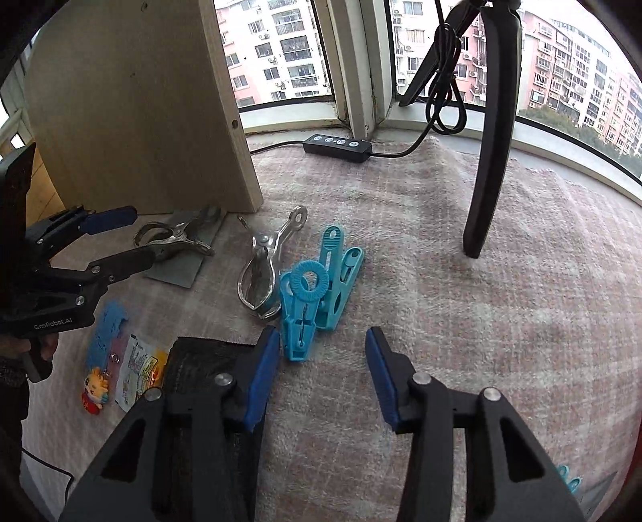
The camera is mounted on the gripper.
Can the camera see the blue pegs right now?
yes
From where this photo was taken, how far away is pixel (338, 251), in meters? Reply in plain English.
It's roughly 0.132 m from the lens.
